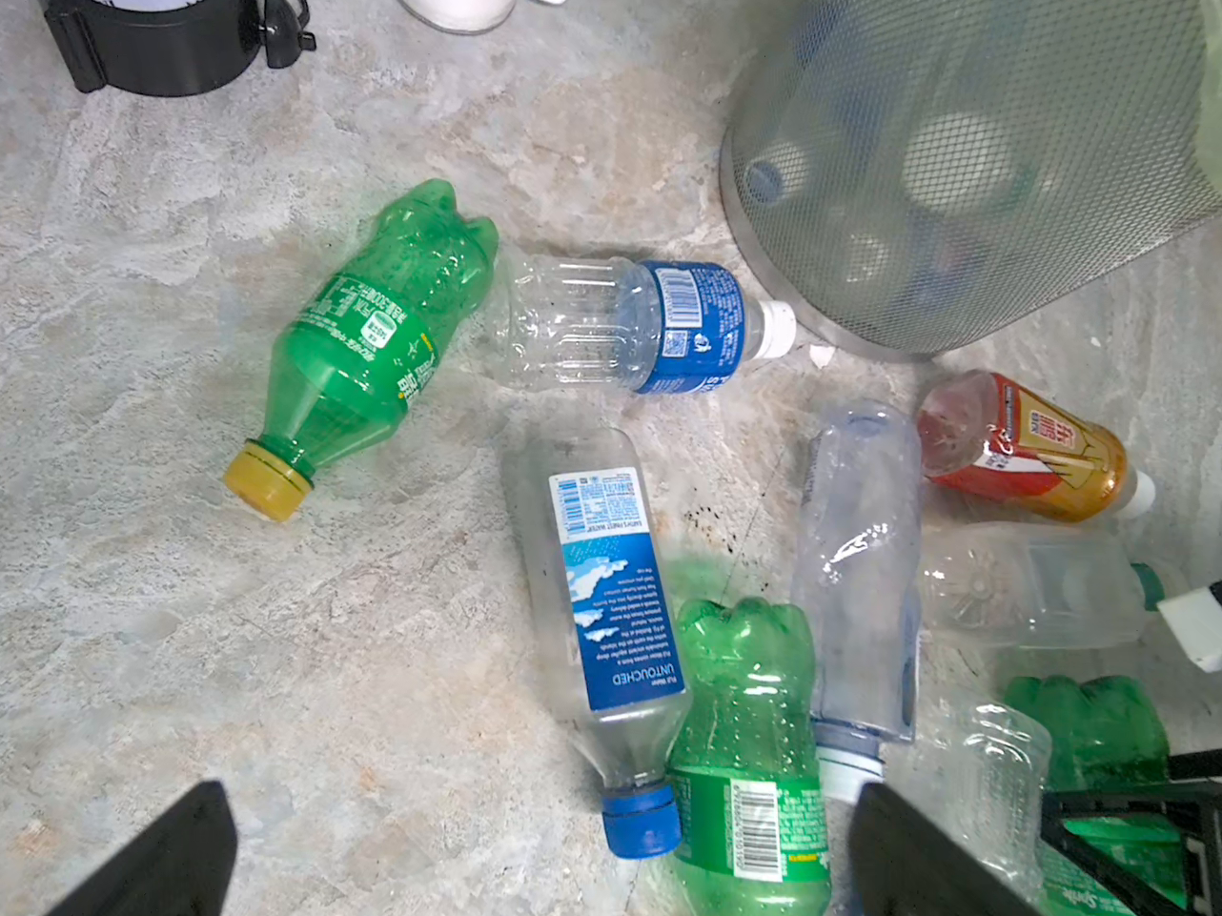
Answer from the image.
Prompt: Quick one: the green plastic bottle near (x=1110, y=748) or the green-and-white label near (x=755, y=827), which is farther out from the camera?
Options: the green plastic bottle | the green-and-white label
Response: the green plastic bottle

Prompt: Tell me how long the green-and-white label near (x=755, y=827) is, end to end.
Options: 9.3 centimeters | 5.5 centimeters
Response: 5.5 centimeters

